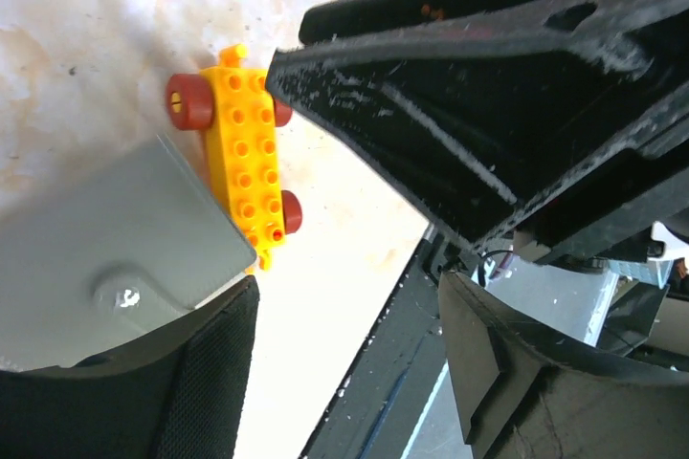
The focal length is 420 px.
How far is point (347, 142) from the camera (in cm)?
12.3
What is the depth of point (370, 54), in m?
0.101
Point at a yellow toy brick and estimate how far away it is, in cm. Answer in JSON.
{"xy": [220, 102], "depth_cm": 20.1}
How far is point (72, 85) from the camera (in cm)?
18.1
